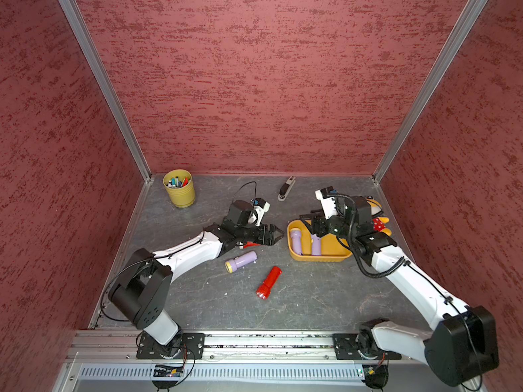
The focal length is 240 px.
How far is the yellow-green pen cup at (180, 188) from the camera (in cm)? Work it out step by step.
Edges: (169, 194), (192, 182)
True span ≈ 11.1 cm
Apparent span = √((192 - 169)² + (194 - 182)²) = 26 px
Depth = focal length × true span / apparent span = 240 × 11.1 / 26 = 102.5 cm
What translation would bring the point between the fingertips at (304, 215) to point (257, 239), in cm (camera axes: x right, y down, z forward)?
-16.1, 7.3, -4.8
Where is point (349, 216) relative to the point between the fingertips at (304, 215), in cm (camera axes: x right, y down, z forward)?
7.4, -1.3, -19.7
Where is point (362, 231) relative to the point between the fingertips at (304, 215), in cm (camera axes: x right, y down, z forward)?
10.9, 2.7, -19.1
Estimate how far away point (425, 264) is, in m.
0.940
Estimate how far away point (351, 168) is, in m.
1.231
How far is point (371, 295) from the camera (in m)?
0.864
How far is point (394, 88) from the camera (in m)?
0.919
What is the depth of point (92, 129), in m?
0.843
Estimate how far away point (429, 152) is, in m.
0.916
